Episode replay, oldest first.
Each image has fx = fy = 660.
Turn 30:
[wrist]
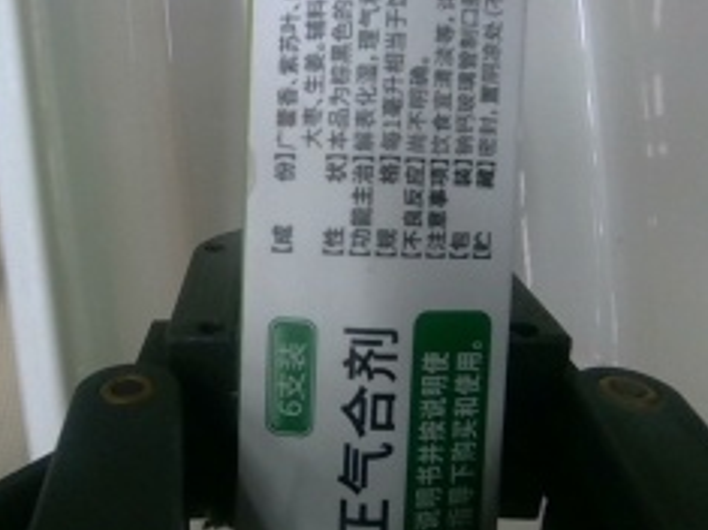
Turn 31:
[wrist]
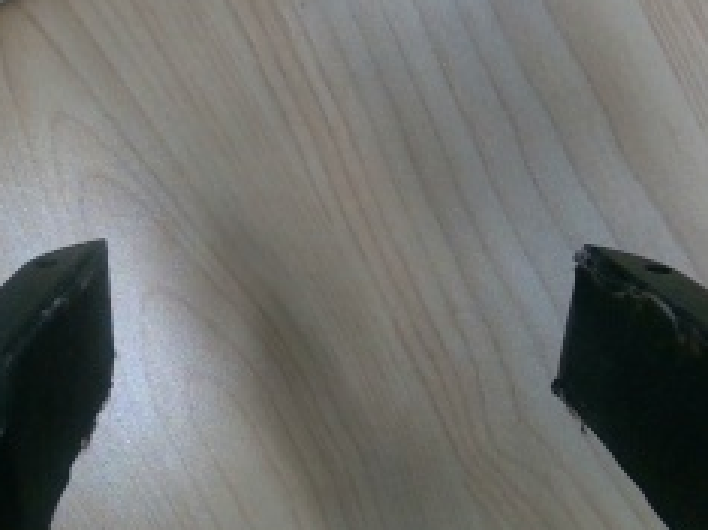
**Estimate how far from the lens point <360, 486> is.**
155 mm

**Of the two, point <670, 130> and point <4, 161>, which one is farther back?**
point <670, 130>

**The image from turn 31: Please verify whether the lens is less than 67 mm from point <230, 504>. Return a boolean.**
false

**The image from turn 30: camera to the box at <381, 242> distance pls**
71 mm

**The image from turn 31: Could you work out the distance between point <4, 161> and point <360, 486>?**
111 mm

